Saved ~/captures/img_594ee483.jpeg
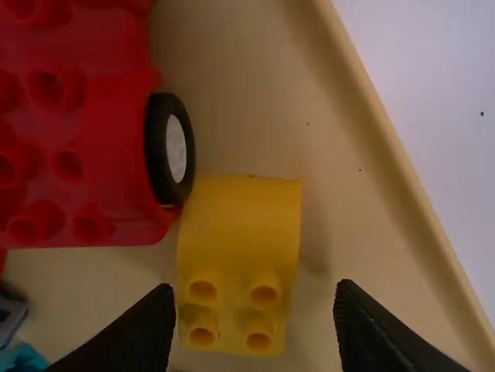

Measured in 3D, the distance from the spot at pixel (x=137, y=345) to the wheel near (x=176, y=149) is 0.045 metres.
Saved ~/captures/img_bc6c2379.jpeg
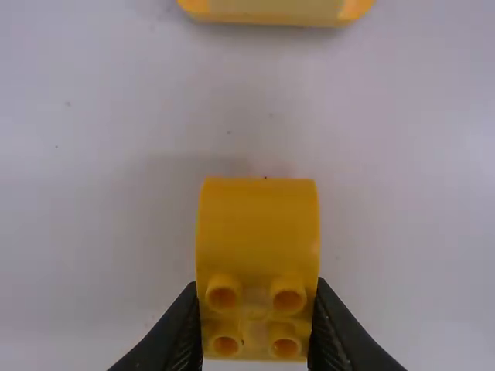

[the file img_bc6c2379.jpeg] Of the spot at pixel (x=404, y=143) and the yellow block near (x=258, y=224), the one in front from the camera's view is the yellow block near (x=258, y=224).
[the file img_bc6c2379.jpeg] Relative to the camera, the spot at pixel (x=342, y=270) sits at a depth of 0.120 metres.
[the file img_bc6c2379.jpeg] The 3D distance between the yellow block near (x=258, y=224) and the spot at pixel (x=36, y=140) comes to 0.085 metres.
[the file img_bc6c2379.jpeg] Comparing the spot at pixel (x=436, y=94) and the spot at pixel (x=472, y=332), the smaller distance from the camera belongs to the spot at pixel (x=436, y=94).
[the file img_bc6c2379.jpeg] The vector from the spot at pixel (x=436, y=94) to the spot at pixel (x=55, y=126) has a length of 0.130 metres.
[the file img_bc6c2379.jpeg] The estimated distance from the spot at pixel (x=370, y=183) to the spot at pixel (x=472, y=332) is 0.084 metres.
